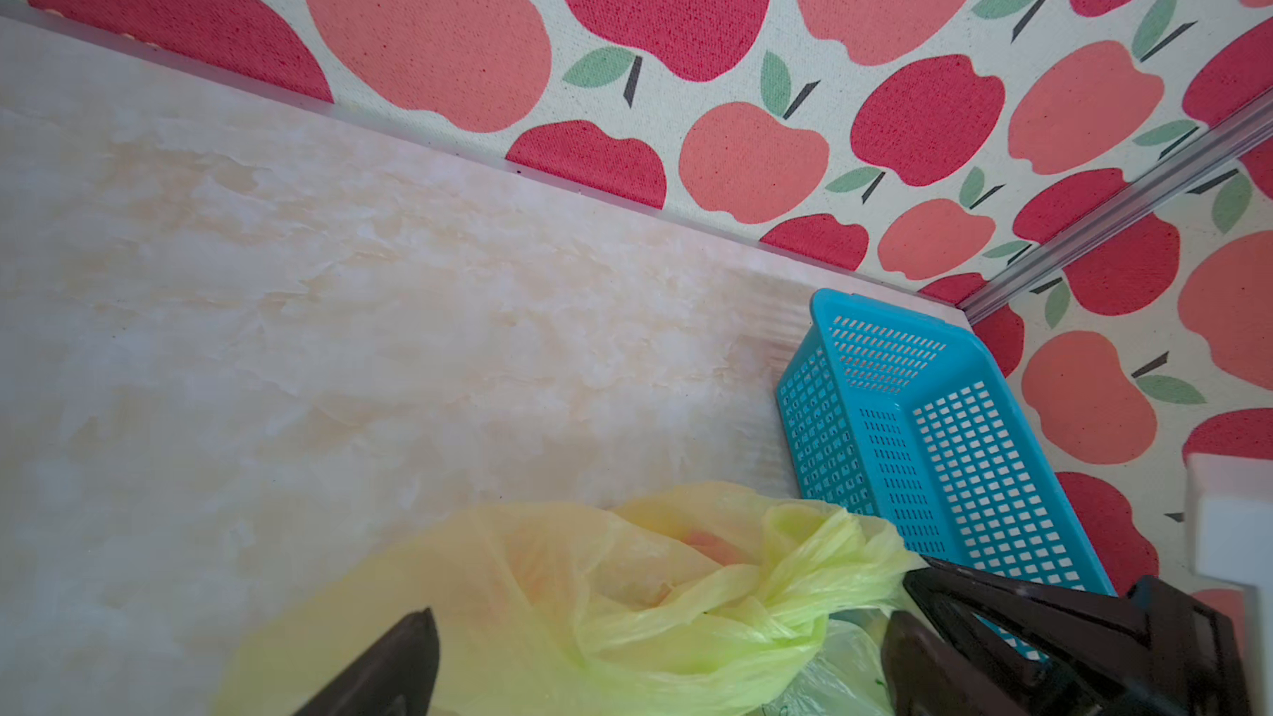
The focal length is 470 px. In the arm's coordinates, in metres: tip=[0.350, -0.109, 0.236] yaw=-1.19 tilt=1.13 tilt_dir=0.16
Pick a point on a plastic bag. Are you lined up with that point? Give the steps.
Plastic bag: at (623, 626)
Where the gripper would land if lowered straight down: (477, 691)
Error right in the image ~ 0.028 m
Error up in the image ~ 0.014 m
Image right, in the arm's axes = (cos(yaw), sin(yaw)) = (cos(-1.19), sin(-1.19)) = (0.372, -0.928)
Image up, in the arm's axes = (-sin(yaw), cos(yaw)) = (0.928, 0.372)
Move = error right * image right + error up * image up = 0.028 * (0.372, -0.928) + 0.014 * (0.928, 0.372) = (0.023, -0.021) m
Goal = tip + move = (0.350, -0.109) + (0.023, -0.021) = (0.373, -0.130) m
Length of the move = sqrt(0.023**2 + (-0.021)**2) = 0.031 m
Lined up (within 0.02 m)? 0.031 >= 0.02, so no
